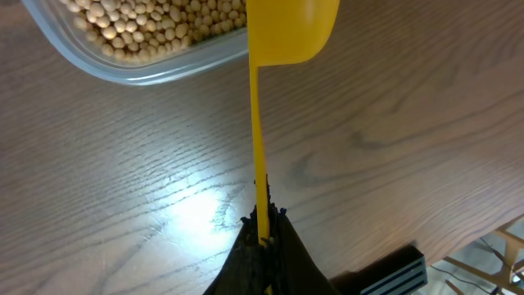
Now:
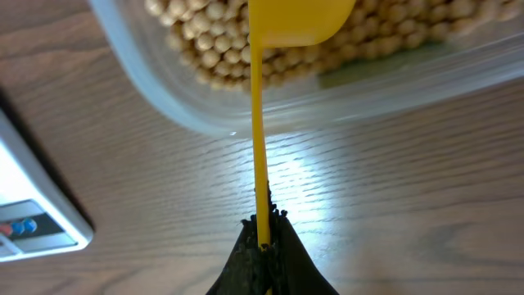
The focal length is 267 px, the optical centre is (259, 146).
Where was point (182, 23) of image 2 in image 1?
[86, 11]
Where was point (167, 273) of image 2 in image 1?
[84, 269]
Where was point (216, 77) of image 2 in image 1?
[117, 50]
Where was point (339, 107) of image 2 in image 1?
[202, 60]
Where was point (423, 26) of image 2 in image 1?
[242, 16]
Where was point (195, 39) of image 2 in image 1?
[96, 22]
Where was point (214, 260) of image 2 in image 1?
[132, 238]
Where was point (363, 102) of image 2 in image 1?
[215, 55]
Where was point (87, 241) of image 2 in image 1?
out of view
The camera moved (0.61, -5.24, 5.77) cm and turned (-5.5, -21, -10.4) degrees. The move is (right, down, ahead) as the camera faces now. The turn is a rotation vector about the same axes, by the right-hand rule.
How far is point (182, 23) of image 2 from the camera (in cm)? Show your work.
Match in image 1: (86, 11)
Lens distortion: small
With the camera's turn undone = (86, 11) rotated by (5.5, 21, 10.4) degrees = (222, -21)
Disparity in y = -21 - 23 = -44 px
Pixels from centre = -21 - 146 = -167 px
Depth = (focal length * move down - pixels from centre * move ahead) / disparity = (267 * (-5.24) - (-167) * 5.77) / (-44) = (-1399.08 - (-963.59)) / (-44) = -435.49 / (-44) = 9.9 cm
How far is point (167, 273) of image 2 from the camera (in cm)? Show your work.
Match in image 1: (84, 269)
Lens distortion: small
With the camera's turn undone = (84, 269) rotated by (5.5, 21, 10.4) degrees = (191, 204)
Disparity in y = 204 - 273 = -69 px
Pixels from centre = 204 - 146 = 58 px
Depth = (focal length * move down - pixels from centre * move ahead) / disparity = (267 * (-5.24) - 58 * 5.77) / (-69) = (-1399.08 - 334.66) / (-69) = -1733.74 / (-69) = 25.1 cm
